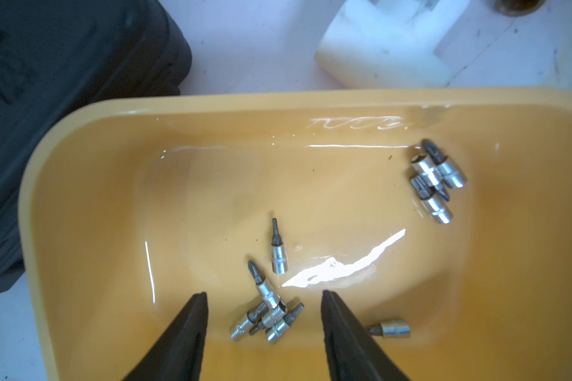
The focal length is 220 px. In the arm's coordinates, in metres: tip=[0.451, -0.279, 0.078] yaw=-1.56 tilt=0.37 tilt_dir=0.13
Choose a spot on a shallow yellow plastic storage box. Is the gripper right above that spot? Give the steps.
Shallow yellow plastic storage box: pixel (157, 183)
Going straight down, the gripper lands at: (268, 251)
Gap right in the image: about -0.075 m
Gap up in the image: about 0.046 m
Image right, in the arm's axes = (cos(yaw), sin(yaw)) = (cos(-1.56), sin(-1.56)) = (0.011, -1.000)
Image up, in the arm's axes = (-sin(yaw), cos(yaw)) = (1.000, 0.011)
Move = gap right * image right + gap up * image up = -0.075 * (0.011, -1.000) + 0.046 * (1.000, 0.011) = (0.045, 0.076) m
Target = tip + move = (0.451, -0.279) + (0.045, 0.076) = (0.496, -0.203) m
Length of the move = sqrt(0.045^2 + 0.076^2) = 0.088 m
Lined up (within 0.02 m)? 0.088 >= 0.02, so no
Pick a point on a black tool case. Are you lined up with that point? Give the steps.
Black tool case: pixel (52, 53)
Going straight down, the gripper lands at: (268, 251)
Gap right in the image: about -0.078 m
Gap up in the image: about 0.098 m
Image right, in the arm's axes = (cos(yaw), sin(yaw)) = (cos(-1.56), sin(-1.56)) = (0.011, -1.000)
Image up, in the arm's axes = (-sin(yaw), cos(yaw)) = (1.000, 0.011)
Move = gap right * image right + gap up * image up = -0.078 * (0.011, -1.000) + 0.098 * (1.000, 0.011) = (0.097, 0.079) m
Target = tip + move = (0.451, -0.279) + (0.097, 0.079) = (0.548, -0.200) m
Length of the move = sqrt(0.097^2 + 0.079^2) = 0.125 m
Lined up (within 0.02 m)? 0.125 >= 0.02, so no
